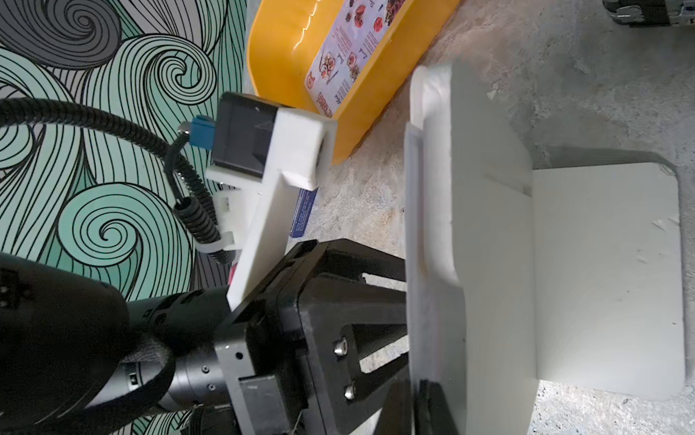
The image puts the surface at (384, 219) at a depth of 15.9 inches.
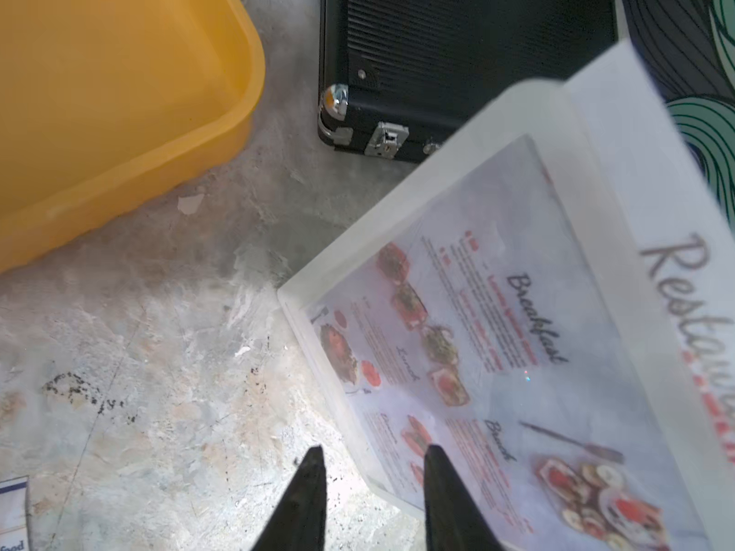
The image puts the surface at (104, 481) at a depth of 8.1 inches.
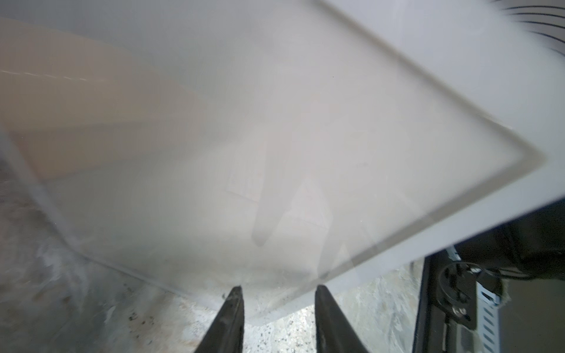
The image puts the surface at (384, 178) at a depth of 2.5 inches.
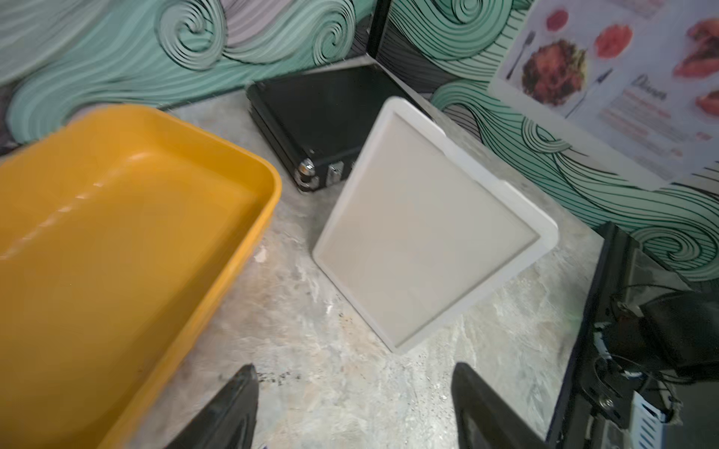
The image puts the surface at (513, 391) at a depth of 12.7 inches.
